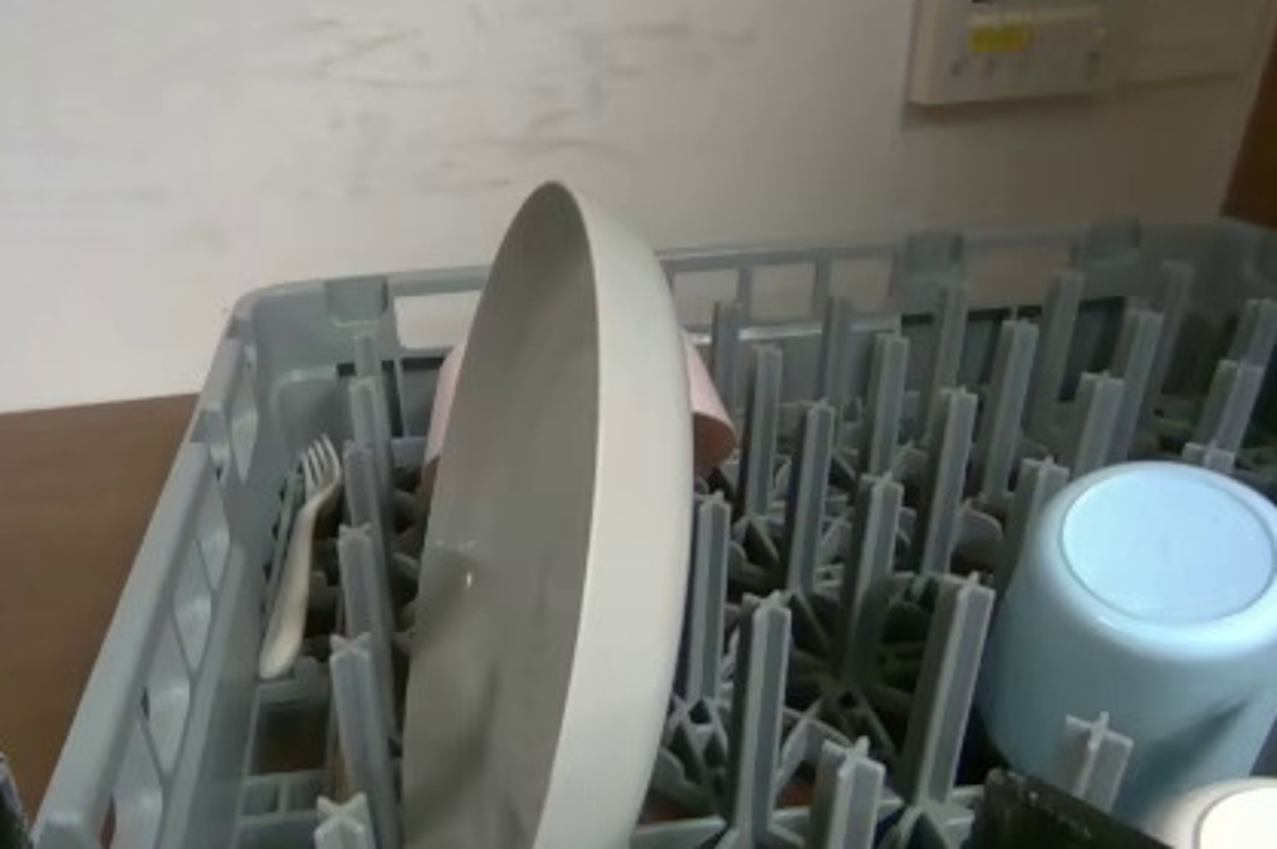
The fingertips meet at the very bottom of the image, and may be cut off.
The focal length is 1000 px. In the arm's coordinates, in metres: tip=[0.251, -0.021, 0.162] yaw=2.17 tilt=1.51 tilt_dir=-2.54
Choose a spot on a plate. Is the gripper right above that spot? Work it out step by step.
Plate: at (575, 627)
Where the gripper would land: below the image
Gap right in the image ≈ 0.011 m
Gap up in the image ≈ 0.055 m
Image right, in the arm's axes = (cos(yaw), sin(yaw)) = (cos(2.17), sin(2.17)) = (-0.564, 0.826)
Image up, in the arm's axes = (-sin(yaw), cos(yaw)) = (-0.826, -0.564)
Move = gap right * image right + gap up * image up = 0.011 * (-0.564, 0.826) + 0.055 * (-0.826, -0.564) = (-0.052, -0.022) m
New position = tip + move = (0.251, -0.021) + (-0.052, -0.022) = (0.199, -0.043) m
Distance to move = sqrt((-0.052)^2 + (-0.022)^2) = 0.056 m
Lined up (within 0.02 m)? 0.056 >= 0.02, so no
